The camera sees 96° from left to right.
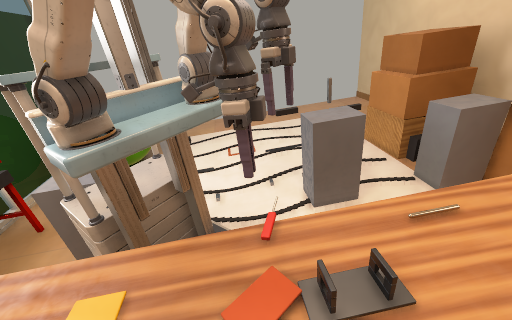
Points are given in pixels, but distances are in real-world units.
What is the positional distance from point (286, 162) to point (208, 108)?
1.680m

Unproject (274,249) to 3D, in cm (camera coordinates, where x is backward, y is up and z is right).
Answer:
(-52.0, -20.2, 4.2)

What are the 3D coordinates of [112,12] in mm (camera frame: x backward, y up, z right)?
(-629, 403, -392)

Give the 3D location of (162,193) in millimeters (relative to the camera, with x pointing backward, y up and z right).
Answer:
(-1046, -152, -424)

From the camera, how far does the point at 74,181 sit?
786 mm

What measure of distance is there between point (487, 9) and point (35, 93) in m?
3.119

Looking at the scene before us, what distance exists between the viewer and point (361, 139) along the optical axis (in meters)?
1.481

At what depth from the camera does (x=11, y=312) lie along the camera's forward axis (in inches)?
18.28

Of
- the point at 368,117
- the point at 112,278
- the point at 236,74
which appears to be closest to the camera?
the point at 236,74

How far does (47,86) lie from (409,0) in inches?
145.26

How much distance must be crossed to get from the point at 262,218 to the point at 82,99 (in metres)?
1.340

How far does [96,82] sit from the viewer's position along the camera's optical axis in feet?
1.701

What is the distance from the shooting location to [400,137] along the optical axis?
2065mm

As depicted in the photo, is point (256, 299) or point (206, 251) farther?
point (206, 251)

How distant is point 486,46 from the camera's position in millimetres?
2056

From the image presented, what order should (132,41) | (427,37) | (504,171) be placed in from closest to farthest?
(132,41) → (504,171) → (427,37)

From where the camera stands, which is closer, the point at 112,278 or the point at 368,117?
the point at 112,278

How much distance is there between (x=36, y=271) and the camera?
552 mm

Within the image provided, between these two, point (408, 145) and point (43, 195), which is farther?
point (408, 145)

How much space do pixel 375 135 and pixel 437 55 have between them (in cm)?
84.5

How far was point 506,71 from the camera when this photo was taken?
194.3 centimetres

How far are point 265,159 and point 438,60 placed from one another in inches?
66.61

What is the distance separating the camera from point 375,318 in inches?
14.69
